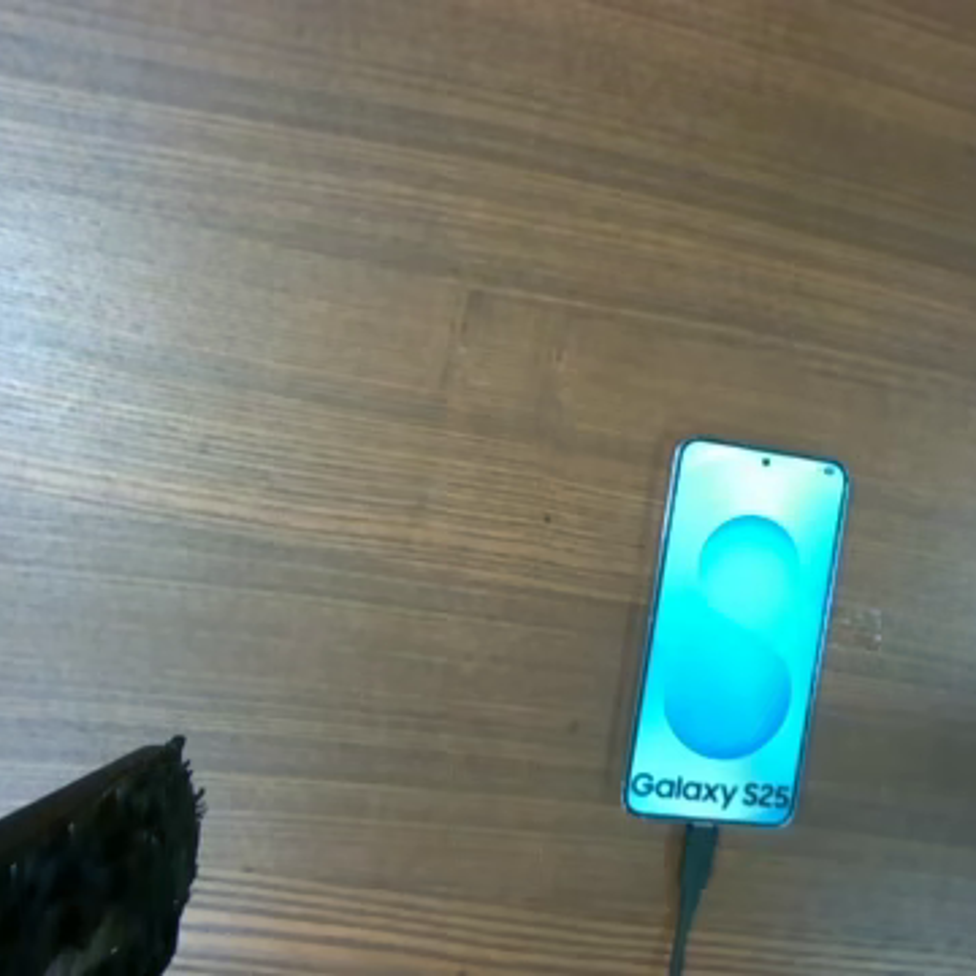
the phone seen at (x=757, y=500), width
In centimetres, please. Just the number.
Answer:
7.0
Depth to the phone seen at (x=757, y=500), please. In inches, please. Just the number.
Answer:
13.3
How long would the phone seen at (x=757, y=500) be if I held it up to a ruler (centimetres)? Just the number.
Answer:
14.5
